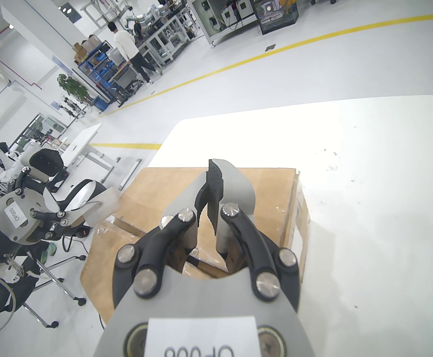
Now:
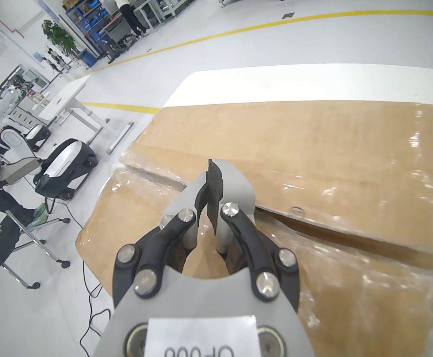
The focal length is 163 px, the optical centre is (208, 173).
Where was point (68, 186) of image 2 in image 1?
[84, 223]
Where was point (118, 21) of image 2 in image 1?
[125, 70]
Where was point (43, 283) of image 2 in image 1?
[61, 322]
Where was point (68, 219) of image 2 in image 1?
[84, 257]
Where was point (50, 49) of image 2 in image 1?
[66, 98]
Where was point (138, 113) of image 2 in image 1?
[145, 150]
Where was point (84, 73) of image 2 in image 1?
[97, 116]
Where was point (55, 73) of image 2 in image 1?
[71, 118]
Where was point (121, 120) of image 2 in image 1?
[130, 157]
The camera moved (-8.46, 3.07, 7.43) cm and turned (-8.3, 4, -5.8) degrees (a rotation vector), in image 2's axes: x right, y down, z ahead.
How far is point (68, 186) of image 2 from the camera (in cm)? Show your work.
Same point in image 1: (84, 223)
Lens distortion: small
With the camera's turn undone = (84, 223) rotated by (8.3, -4, 5.8) degrees = (66, 187)
Shift in x = 66 - 68 = -2 px, too small to triangulate
Depth by eye ~ 173.7 cm
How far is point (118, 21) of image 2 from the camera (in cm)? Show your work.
Same point in image 1: (125, 70)
Lens distortion: too large to triangulate
Depth by eye ~ 393.9 cm
